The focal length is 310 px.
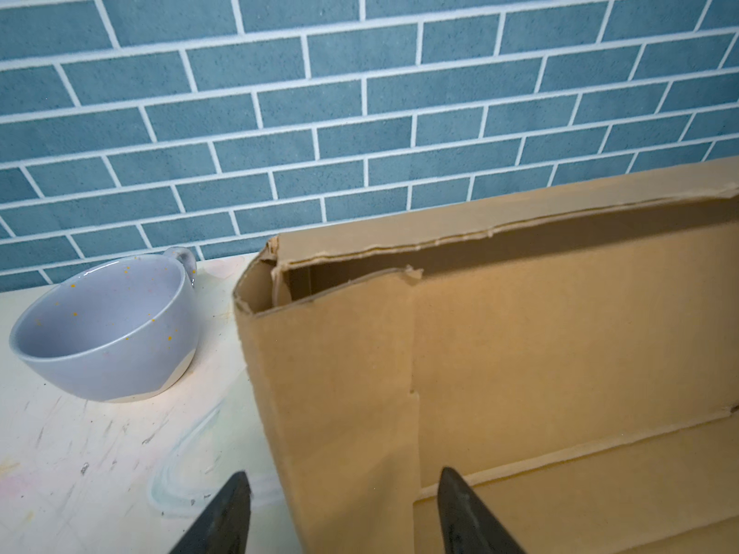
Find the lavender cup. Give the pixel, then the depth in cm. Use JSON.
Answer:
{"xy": [101, 326], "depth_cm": 26.6}

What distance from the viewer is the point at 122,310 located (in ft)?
0.92

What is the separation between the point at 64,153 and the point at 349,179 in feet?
1.12

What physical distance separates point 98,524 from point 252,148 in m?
0.37

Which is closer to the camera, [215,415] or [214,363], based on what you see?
[215,415]

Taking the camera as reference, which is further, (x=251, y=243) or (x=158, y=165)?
(x=251, y=243)

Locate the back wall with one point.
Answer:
(533,210)

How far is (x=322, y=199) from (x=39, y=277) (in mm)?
418

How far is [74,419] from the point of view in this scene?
0.760 ft

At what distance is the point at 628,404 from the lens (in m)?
0.19

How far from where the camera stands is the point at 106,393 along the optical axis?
207 millimetres

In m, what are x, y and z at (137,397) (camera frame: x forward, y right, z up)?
(0.228, -0.186, -0.090)

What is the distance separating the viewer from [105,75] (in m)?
0.32

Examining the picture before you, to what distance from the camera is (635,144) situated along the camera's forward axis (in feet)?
1.69

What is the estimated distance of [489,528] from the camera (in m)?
0.07

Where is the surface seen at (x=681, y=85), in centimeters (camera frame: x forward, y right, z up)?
(48.0, 42.0, 24.2)

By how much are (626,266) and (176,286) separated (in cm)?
31.3

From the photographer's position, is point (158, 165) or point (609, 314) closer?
point (609, 314)

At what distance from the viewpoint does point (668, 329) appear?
171 millimetres
